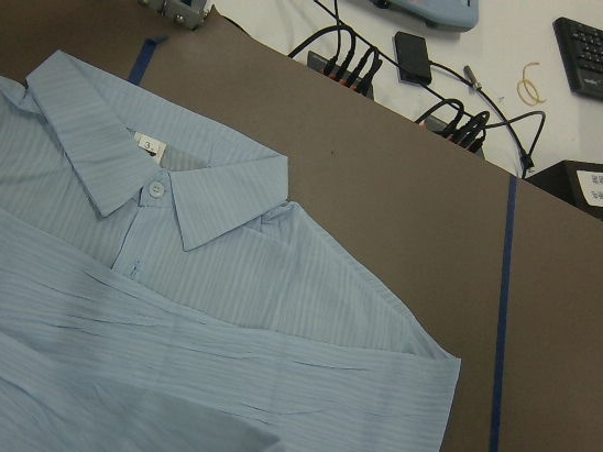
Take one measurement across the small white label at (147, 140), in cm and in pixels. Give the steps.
True span ≈ 2.4 cm
Edge pixels: (139, 133), (162, 154)
Apparent span = sqrt((162 - 139)^2 + (154 - 133)^2) = 31 px
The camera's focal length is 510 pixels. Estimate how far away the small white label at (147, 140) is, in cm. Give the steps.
Depth = focal length * true span / apparent span = 510 * 2.4 / 31 = 39.5 cm
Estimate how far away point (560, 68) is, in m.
0.84
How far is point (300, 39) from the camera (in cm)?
62.0
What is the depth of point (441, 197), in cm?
51.3
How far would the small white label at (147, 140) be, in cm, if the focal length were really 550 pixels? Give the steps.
Depth = focal length * true span / apparent span = 550 * 2.4 / 31 = 42.6 cm
